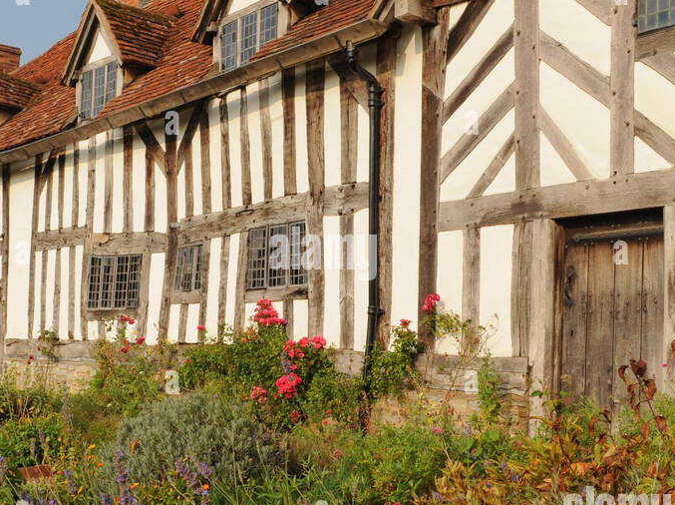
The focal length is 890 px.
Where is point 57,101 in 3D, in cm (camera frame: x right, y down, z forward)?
(-508, -272, 1618)

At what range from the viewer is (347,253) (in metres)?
9.79

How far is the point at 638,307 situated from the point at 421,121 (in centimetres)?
298

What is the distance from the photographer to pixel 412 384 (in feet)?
29.0

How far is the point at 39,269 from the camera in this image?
1542 centimetres

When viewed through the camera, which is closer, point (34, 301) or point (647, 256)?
point (647, 256)

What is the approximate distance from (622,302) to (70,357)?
9582 mm

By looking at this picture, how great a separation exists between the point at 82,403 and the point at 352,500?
6024 mm

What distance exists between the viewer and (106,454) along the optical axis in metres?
6.41

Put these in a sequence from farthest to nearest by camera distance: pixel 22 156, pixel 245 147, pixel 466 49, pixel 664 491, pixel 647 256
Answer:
1. pixel 22 156
2. pixel 245 147
3. pixel 466 49
4. pixel 647 256
5. pixel 664 491

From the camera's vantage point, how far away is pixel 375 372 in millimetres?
9079

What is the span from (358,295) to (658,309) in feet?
10.7

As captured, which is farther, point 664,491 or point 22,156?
point 22,156

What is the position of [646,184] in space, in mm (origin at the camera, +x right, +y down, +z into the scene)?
(2516, -551, 7325)

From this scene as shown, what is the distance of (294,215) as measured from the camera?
34.3 ft

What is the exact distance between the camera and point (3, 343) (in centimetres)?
1664

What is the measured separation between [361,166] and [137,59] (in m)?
5.34

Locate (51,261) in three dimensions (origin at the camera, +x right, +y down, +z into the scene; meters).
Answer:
(-4.90, 0.17, 15.15)

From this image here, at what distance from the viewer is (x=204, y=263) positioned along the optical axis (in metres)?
11.8

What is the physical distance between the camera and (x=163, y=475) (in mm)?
6021

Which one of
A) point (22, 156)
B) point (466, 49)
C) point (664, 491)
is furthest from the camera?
point (22, 156)

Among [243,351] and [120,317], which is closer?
[243,351]

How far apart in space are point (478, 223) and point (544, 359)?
59.1 inches
